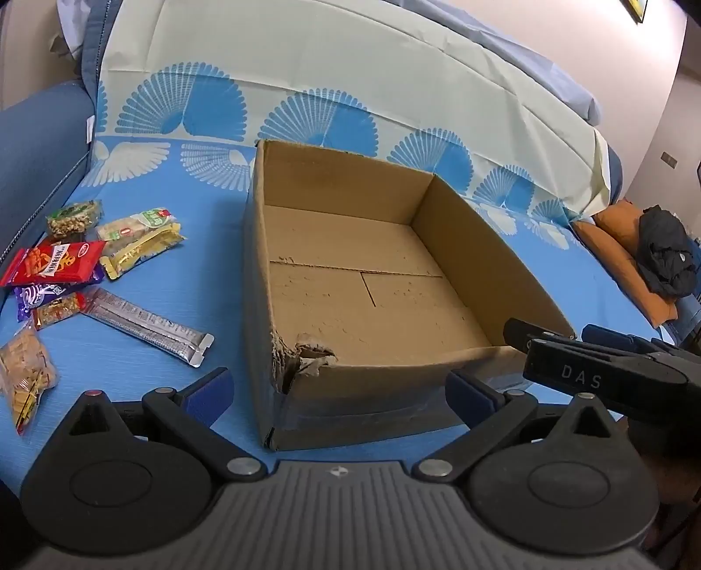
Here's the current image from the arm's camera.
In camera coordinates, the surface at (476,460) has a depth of 6 centimetres.
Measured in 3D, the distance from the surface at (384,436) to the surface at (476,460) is 21 centimetres.
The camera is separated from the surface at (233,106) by 54 centimetres.
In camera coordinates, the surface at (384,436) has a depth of 25 centimetres.
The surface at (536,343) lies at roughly 14 centimetres from the camera.
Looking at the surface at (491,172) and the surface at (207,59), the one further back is the surface at (491,172).
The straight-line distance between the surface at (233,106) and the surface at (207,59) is 12 centimetres.
